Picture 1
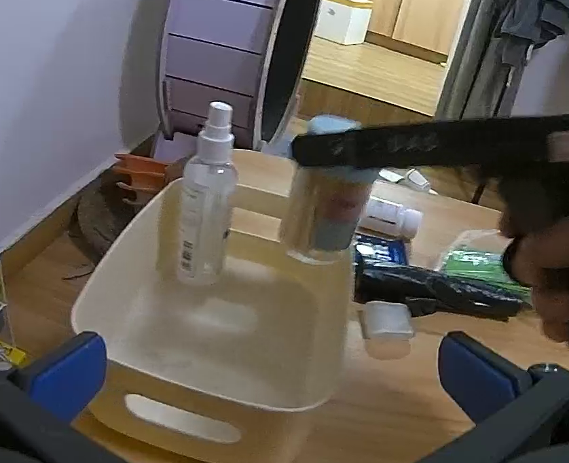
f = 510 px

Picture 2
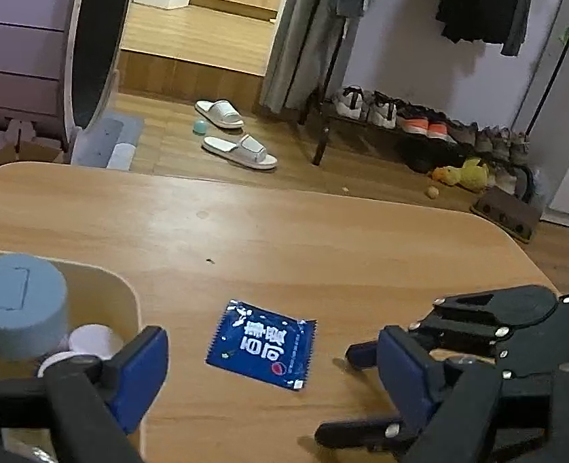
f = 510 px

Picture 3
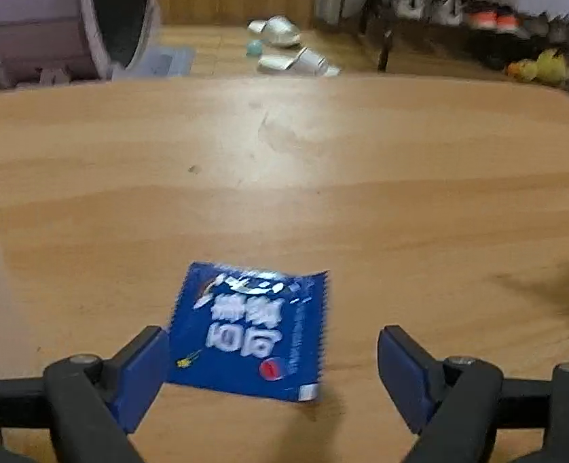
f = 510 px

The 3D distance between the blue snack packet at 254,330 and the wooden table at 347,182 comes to 4.6 inches.
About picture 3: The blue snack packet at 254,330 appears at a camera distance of 7.8 inches.
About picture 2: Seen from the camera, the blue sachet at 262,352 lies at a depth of 12.4 inches.
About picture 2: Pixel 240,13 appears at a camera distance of 130.5 inches.
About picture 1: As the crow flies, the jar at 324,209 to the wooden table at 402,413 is 5.9 inches.
